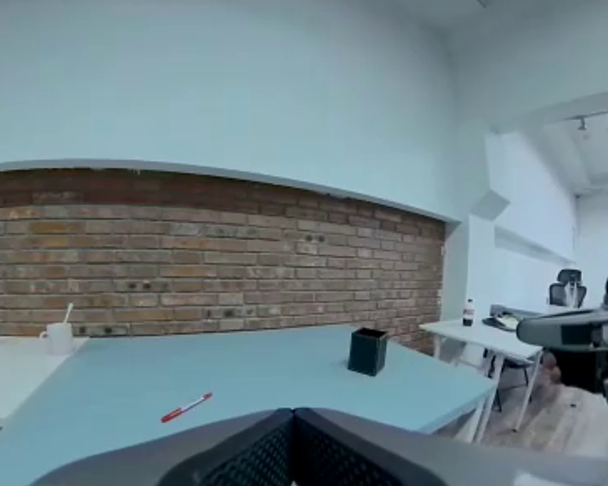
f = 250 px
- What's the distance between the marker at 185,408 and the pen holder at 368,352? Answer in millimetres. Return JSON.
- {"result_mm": 491}
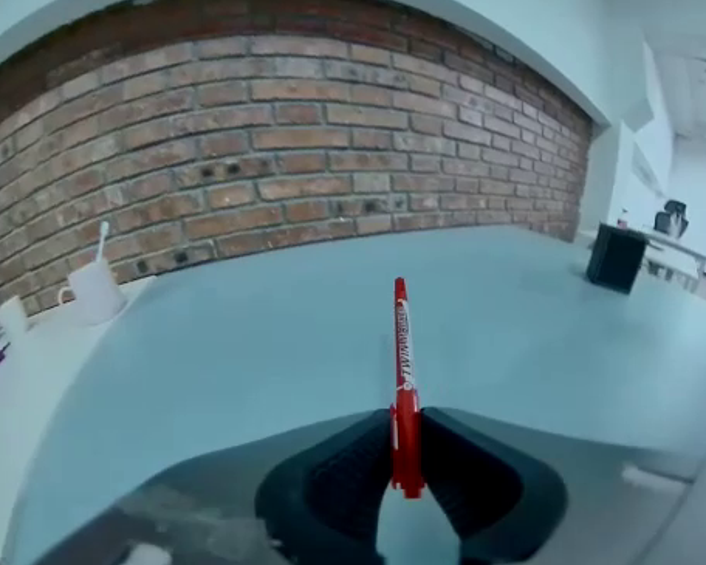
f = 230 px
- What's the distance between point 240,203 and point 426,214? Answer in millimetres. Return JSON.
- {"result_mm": 527}
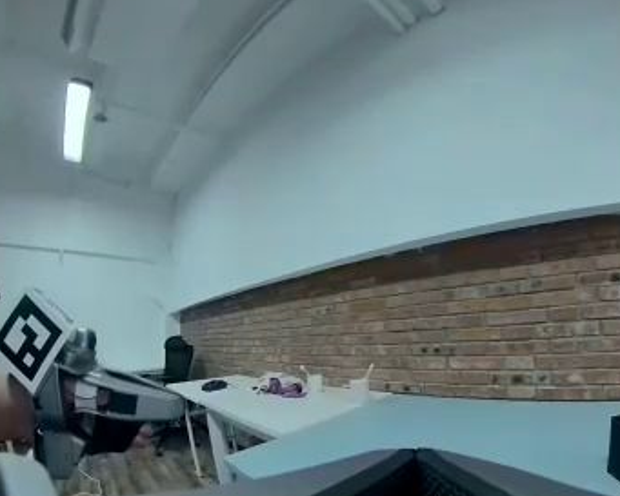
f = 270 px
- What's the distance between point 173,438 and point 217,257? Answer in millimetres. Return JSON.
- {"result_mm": 2052}
